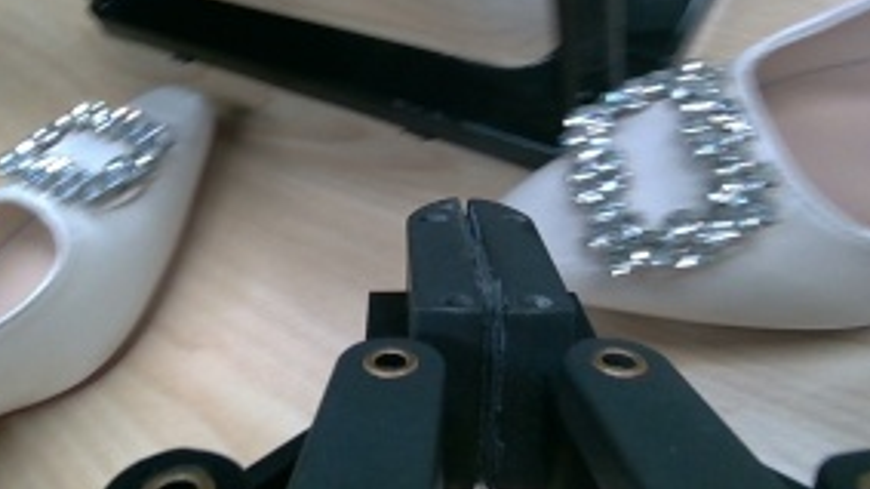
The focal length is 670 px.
Q1. I'd like to know the width of the jewelled buckle located at (699, 232). No need to be exact. Use a full sentence.
A1. The real-world width of the jewelled buckle located at (699, 232) is close to 41 millimetres.

Q2. Estimate how far from the lens the shoe located at (850, 161) is. No need to be exact. Use a full sentence.
A2. The camera is separated from the shoe located at (850, 161) by 176 millimetres.

